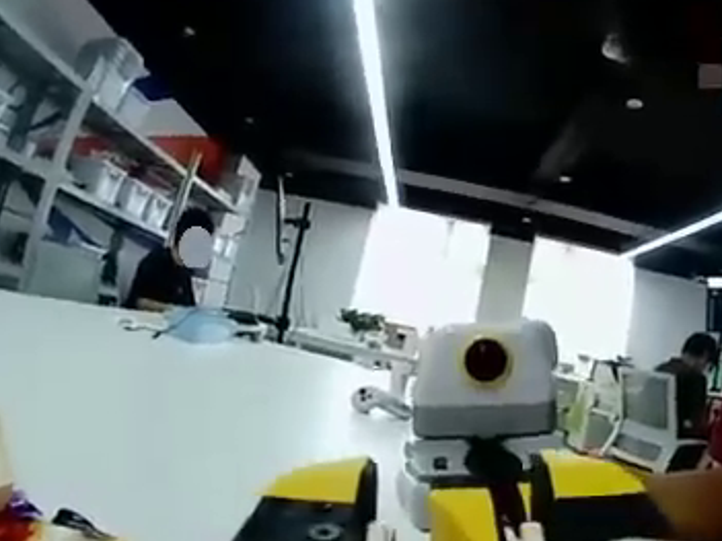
(1) Camera-wise, the point at (x=669, y=416) or the point at (x=149, y=342), which is closer?
Solution: The point at (x=149, y=342).
(2) Could you figure out which of the point at (x=204, y=297) and the point at (x=134, y=317) is farther away?
Solution: The point at (x=204, y=297).
(3) Range to the point at (x=570, y=278)?
Solution: About 5.28 meters.
(4) The point at (x=570, y=278) and the point at (x=149, y=342): distance?
Solution: About 5.41 meters.
(5) please estimate depth for the point at (x=478, y=223)
Solution: About 5.69 meters.
(6) Where along the depth axis is the point at (x=632, y=418), counting from the camera?
Solution: About 1.89 meters.
